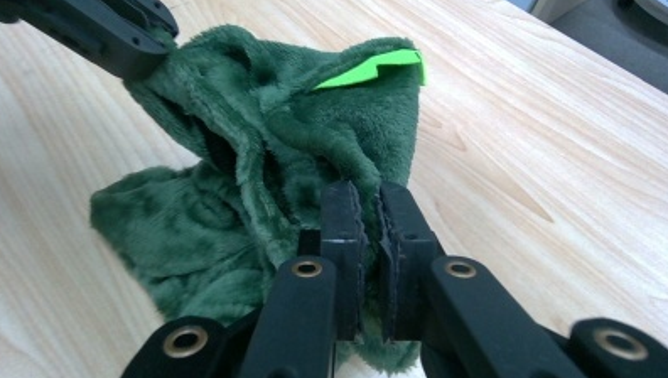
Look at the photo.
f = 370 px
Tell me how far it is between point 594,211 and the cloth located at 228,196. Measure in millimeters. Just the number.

232

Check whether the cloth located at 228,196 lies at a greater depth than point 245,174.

yes

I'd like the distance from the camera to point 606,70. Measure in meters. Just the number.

0.317

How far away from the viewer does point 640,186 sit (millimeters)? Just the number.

254

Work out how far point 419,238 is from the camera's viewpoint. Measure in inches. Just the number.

3.0

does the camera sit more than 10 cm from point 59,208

yes

